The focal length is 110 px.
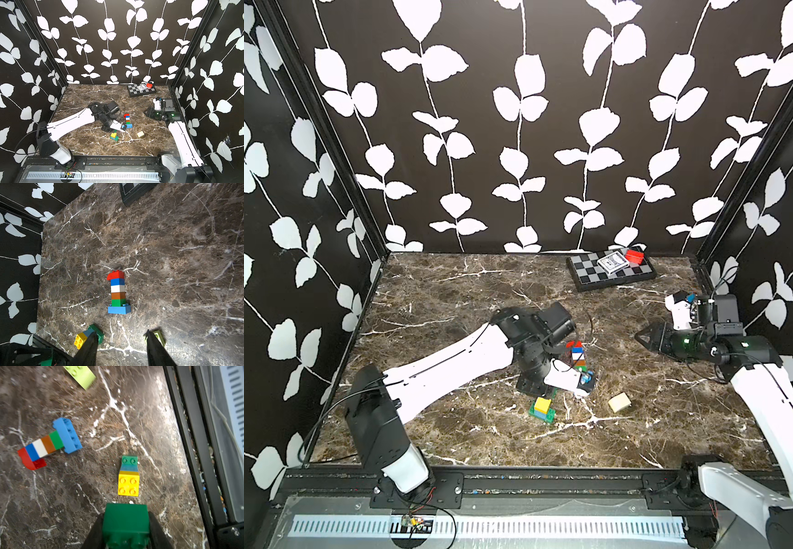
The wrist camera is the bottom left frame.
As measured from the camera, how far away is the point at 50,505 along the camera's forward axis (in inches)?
11.22

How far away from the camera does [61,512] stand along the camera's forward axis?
28.6 cm

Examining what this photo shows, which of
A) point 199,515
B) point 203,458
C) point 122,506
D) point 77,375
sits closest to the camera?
point 122,506

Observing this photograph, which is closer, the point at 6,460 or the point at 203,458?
the point at 203,458

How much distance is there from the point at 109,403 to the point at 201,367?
0.185 meters

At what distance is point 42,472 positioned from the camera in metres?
0.270

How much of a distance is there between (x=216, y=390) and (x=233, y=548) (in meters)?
0.313

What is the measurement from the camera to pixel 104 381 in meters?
0.223

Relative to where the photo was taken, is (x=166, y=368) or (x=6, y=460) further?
(x=6, y=460)

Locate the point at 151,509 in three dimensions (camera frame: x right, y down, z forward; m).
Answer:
(0.068, 0.113, 0.266)

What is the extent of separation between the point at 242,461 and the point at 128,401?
258mm

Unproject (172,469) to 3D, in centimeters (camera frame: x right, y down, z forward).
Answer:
(10.9, 2.4, 24.5)

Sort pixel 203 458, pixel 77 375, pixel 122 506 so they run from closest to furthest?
pixel 122 506 < pixel 77 375 < pixel 203 458

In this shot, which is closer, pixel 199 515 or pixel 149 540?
pixel 149 540

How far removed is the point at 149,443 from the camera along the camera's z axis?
239 mm

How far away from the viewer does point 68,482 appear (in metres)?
0.269

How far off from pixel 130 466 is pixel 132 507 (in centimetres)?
12.4

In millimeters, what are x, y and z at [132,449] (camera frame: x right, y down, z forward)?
(22, -17, 244)

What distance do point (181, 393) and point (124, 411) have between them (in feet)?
0.382

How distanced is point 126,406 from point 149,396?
4.8cm

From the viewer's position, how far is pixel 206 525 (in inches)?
10.40

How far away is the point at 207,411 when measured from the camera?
0.216m

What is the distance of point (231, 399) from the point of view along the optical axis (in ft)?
0.682
